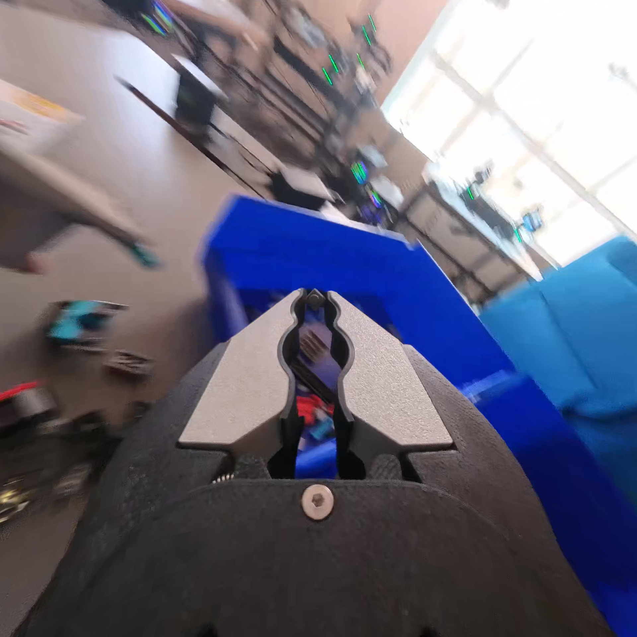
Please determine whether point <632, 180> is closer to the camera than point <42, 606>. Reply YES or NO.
NO
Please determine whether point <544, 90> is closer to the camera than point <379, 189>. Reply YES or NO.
NO
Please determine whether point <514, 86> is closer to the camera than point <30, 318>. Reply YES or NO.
NO
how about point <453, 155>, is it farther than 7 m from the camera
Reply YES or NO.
NO
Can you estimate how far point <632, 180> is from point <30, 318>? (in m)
about 4.49 m
